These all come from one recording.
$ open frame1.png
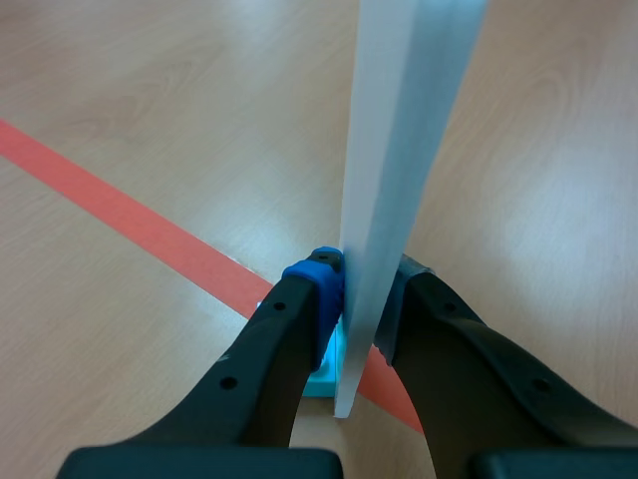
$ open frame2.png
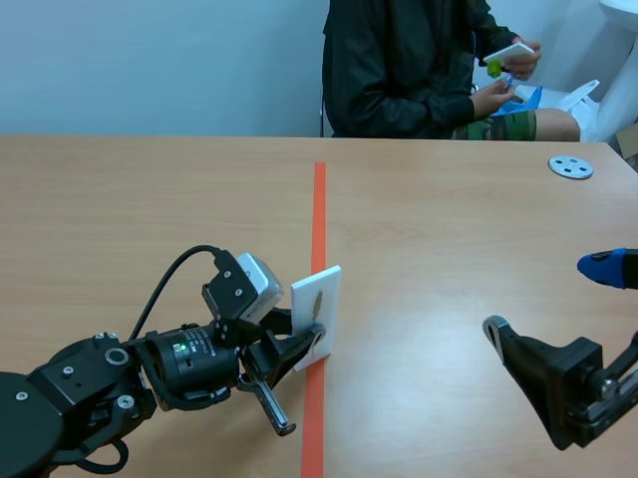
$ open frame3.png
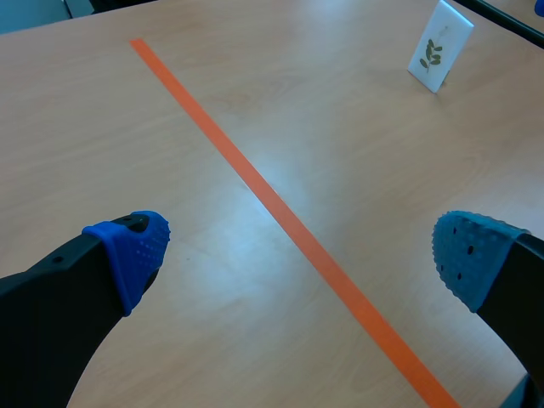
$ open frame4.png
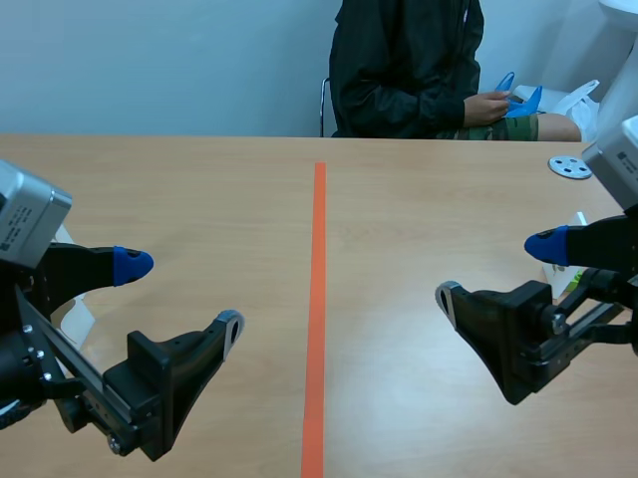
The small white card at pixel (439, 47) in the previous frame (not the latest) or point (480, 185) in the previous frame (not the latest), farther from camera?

small white card at pixel (439, 47) in the previous frame (not the latest)

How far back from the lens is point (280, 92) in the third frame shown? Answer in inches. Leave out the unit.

17.1

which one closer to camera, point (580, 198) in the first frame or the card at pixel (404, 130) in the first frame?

card at pixel (404, 130) in the first frame

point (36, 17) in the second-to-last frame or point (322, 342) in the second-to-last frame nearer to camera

point (322, 342) in the second-to-last frame

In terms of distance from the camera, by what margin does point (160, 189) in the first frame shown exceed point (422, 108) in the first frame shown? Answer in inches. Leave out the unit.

6.3

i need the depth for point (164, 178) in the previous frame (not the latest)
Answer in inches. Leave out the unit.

13.6

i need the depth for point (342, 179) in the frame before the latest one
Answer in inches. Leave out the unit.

14.3

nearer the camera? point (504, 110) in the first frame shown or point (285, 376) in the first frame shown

point (285, 376) in the first frame shown

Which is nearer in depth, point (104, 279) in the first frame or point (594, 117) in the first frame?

point (104, 279) in the first frame

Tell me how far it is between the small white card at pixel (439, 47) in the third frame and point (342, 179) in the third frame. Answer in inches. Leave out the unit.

9.5

